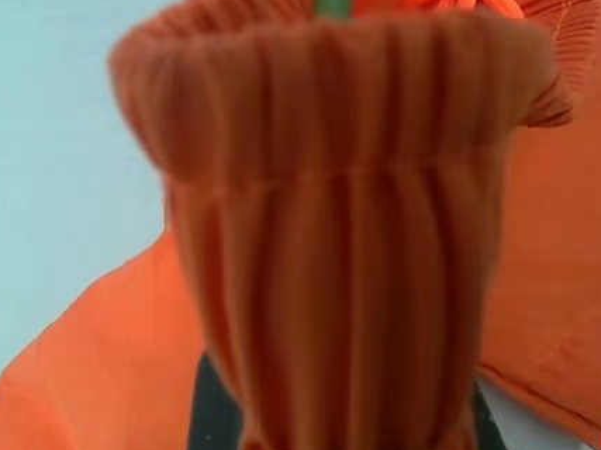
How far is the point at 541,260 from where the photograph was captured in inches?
5.93

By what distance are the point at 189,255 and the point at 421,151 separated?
0.031 meters

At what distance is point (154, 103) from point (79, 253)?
158 mm

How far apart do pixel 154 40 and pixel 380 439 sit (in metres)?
0.054

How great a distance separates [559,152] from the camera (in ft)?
0.520

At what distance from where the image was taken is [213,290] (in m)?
0.070

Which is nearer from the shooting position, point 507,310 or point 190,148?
point 190,148

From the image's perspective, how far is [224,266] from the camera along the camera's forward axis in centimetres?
6.8

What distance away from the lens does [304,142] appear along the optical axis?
63 mm

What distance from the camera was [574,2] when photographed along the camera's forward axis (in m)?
0.143

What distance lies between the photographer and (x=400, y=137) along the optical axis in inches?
2.50

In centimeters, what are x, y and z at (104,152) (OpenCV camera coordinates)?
(-7.8, -2.9, 21.7)

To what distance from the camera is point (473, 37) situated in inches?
2.40

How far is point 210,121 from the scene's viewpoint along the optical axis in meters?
0.062

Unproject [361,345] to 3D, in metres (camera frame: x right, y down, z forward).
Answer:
(0.007, 0.014, 0.066)

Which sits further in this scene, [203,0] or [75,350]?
[75,350]

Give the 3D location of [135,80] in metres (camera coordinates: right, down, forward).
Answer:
(-0.018, -0.016, 0.061)

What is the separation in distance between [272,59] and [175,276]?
81 mm

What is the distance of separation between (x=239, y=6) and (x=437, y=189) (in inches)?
1.51

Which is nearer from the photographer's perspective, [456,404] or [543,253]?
[456,404]
